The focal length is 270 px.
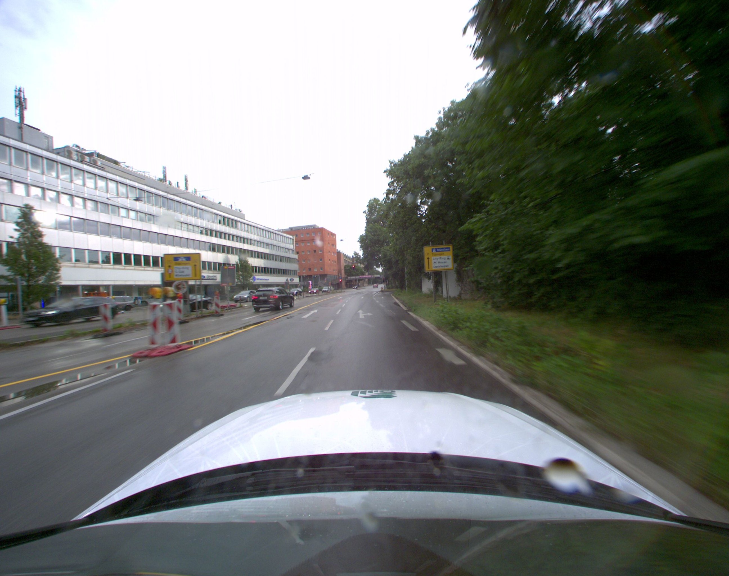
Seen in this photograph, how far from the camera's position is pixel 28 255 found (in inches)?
961

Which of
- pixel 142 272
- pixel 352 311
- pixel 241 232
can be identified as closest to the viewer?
pixel 352 311

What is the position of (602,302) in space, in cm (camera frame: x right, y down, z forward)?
(552, 37, 647)

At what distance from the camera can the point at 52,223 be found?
1157 inches

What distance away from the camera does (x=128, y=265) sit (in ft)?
131

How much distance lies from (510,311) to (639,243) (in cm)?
763

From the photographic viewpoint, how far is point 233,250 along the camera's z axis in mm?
56036

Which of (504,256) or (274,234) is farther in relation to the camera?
(274,234)

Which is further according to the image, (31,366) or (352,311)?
(352,311)

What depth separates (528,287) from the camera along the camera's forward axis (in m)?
10.5

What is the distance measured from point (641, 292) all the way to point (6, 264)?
41.5 metres

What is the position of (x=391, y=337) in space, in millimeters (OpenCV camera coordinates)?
(664, 1551, 8404)

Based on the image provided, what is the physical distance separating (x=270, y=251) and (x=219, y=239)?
16.9 metres

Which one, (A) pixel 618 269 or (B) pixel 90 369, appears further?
(A) pixel 618 269

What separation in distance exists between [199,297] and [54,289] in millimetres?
23445

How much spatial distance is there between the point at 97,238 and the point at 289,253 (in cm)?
4648

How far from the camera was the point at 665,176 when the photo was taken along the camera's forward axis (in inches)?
112

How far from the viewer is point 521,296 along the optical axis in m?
10.7

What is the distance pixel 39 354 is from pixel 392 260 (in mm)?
40247

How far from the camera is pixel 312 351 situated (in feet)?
21.3

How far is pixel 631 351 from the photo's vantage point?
4798 millimetres

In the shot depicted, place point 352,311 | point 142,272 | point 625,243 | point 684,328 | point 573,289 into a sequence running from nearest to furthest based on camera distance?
point 625,243
point 684,328
point 573,289
point 352,311
point 142,272

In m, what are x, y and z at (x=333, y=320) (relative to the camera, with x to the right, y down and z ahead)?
(-1.69, 1.55, 12.57)
